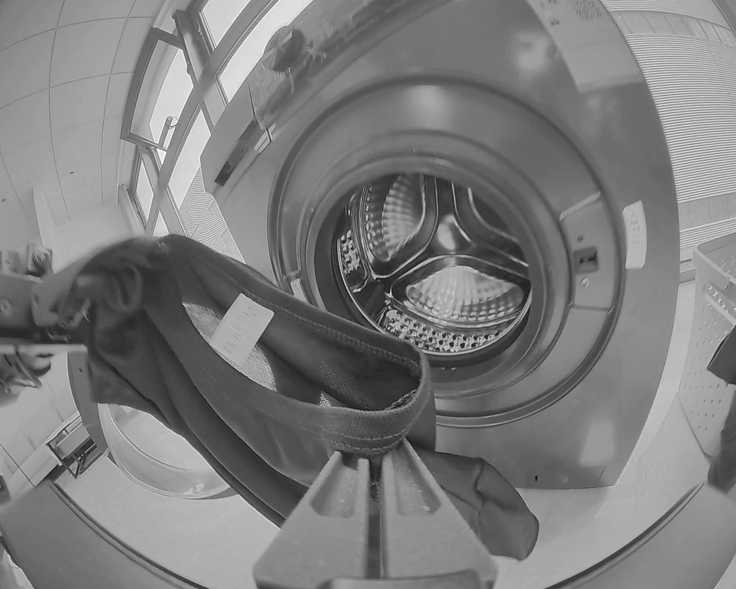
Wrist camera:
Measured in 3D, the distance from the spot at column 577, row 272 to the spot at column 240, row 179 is 45.1 centimeters.
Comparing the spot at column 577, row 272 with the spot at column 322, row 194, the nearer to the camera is the spot at column 577, row 272.
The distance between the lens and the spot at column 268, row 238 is 35.4 centimeters.
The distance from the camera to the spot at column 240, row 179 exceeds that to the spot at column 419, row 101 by 15.0 centimeters.
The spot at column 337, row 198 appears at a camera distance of 26.4 centimeters.
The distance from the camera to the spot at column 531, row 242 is 18.4 centimeters.
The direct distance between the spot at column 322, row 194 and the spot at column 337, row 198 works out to 2.5 centimeters.
